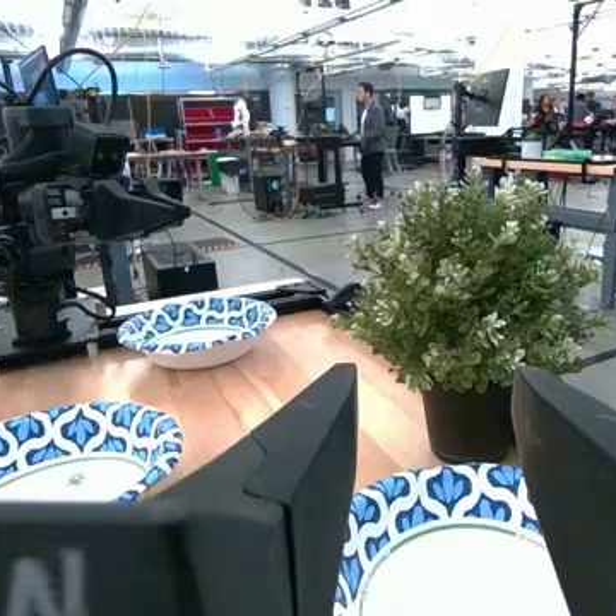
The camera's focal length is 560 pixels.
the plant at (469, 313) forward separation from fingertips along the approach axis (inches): 9.3
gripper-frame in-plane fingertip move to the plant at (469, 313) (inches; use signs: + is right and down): 2.0, 2.9
